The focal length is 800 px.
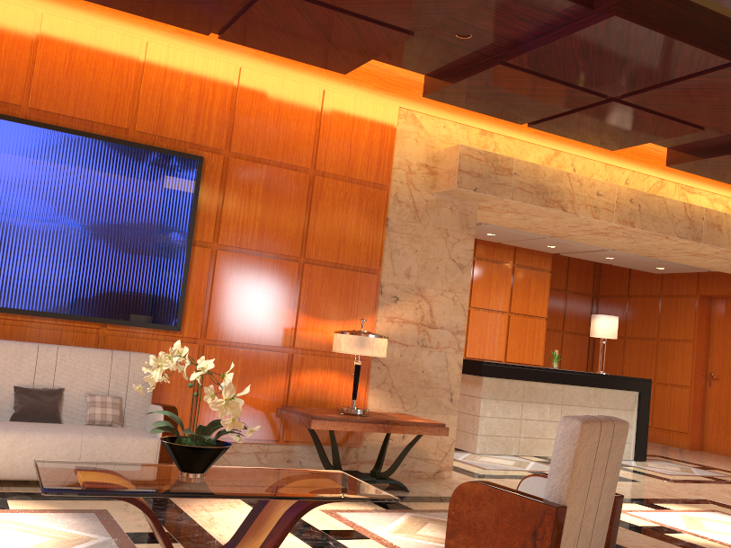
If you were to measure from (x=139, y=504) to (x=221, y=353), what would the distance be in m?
3.36

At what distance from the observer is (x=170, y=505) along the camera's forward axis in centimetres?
528

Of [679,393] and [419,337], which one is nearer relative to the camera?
[419,337]

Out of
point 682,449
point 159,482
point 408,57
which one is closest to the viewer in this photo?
point 159,482

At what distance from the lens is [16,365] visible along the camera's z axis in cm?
568

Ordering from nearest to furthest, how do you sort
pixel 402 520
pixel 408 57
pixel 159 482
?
pixel 159 482, pixel 402 520, pixel 408 57

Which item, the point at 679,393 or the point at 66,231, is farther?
the point at 679,393

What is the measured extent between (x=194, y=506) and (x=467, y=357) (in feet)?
25.5

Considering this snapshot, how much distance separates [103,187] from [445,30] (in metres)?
2.88

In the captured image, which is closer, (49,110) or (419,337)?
(49,110)

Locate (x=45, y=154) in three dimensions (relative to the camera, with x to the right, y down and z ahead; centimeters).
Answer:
(-242, -90, 603)

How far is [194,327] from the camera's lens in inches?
259

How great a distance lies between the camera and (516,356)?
42.7 ft

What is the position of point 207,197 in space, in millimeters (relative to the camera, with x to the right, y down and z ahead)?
(-1323, -643, 6660)

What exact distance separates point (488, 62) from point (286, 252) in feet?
7.89

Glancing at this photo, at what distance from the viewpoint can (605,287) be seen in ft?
52.0

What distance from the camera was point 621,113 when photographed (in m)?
6.47

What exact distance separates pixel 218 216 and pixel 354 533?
2939mm

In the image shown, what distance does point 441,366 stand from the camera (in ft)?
25.4

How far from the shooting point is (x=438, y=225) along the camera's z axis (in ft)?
25.5

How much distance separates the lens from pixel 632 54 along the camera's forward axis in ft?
17.2

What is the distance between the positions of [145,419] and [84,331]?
2.76ft

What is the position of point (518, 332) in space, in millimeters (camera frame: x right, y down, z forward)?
(2502, 963, 13039)
